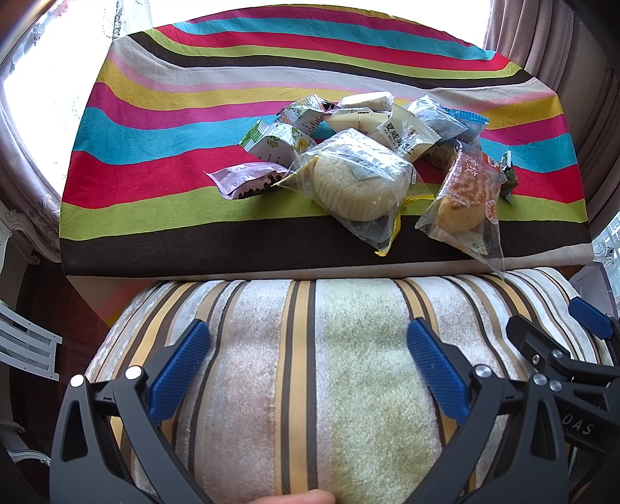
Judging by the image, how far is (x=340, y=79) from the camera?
340 millimetres

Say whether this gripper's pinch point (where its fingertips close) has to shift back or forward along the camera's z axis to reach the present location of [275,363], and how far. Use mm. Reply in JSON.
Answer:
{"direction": "back", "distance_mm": 36}

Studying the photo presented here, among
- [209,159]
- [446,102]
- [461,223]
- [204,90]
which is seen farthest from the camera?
[446,102]

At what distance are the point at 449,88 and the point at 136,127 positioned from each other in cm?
58.5

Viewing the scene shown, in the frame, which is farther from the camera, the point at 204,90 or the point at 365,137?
the point at 204,90

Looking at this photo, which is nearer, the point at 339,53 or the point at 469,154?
the point at 469,154

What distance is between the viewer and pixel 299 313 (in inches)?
4.57

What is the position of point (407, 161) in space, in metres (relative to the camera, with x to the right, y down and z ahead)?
(0.075, -0.072, 0.163)

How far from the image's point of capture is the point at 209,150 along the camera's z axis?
9.22 inches

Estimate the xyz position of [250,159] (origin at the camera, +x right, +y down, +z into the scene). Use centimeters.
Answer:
(-6.1, -9.8, 22.4)

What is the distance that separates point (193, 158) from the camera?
0.741ft

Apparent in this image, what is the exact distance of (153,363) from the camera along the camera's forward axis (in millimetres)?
70

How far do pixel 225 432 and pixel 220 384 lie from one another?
2.2 cm

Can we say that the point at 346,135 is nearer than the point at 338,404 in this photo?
No

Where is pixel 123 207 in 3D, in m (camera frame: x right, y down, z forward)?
(-0.198, -0.051, 0.194)

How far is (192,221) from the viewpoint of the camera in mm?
185

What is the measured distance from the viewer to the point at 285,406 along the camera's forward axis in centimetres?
7.8

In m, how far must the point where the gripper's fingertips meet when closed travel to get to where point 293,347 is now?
0.031

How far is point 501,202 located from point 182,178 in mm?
359

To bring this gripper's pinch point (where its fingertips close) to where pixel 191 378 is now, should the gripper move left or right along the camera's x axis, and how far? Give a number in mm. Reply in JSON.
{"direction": "left", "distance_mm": 49}

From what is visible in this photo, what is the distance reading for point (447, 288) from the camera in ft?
0.437

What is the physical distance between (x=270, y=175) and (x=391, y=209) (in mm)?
93

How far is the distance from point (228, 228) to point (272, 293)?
3.09 inches

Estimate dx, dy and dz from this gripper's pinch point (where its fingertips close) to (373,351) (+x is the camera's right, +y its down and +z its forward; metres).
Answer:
(0.029, 0.008, -0.032)

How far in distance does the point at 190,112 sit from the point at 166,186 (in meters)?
0.156

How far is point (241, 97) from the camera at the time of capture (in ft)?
0.965

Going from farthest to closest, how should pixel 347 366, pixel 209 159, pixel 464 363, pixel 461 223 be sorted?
1. pixel 209 159
2. pixel 461 223
3. pixel 347 366
4. pixel 464 363
